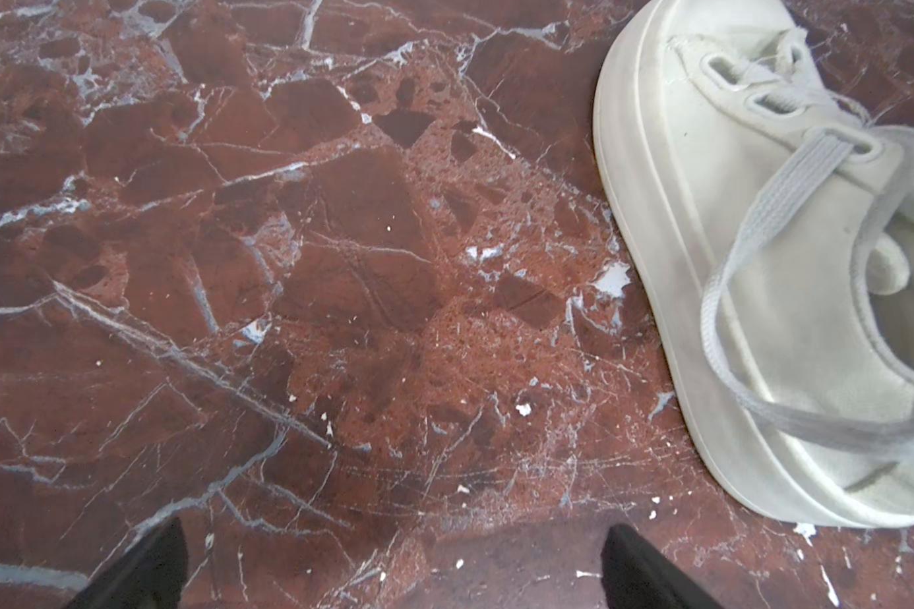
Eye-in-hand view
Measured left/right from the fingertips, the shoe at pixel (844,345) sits 152 millimetres to the right.
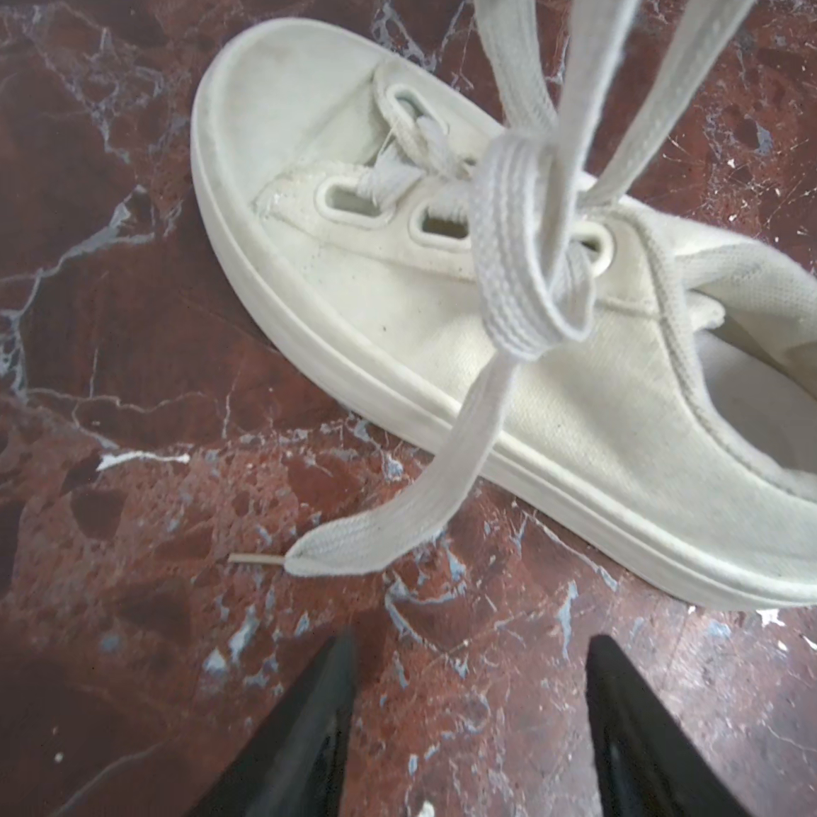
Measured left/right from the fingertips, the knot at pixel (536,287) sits 11 millimetres to the right.
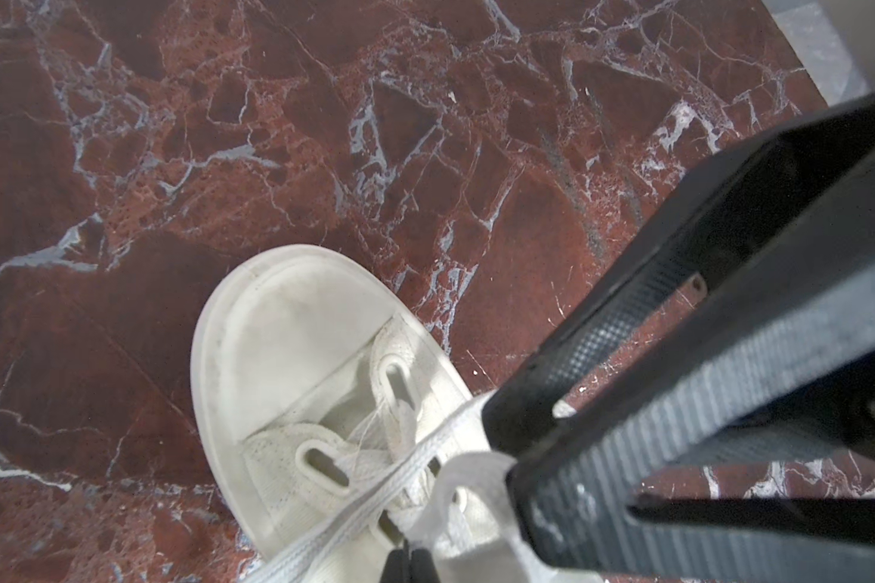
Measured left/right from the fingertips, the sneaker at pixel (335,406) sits 24 millimetres to the left.
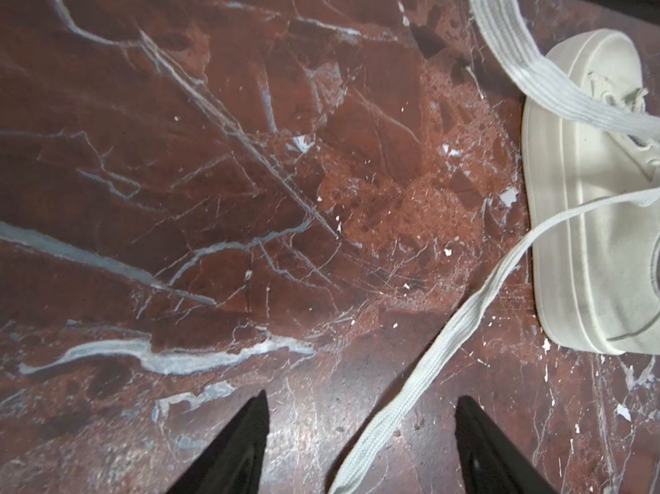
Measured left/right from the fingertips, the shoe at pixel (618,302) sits 179 millimetres to the right.
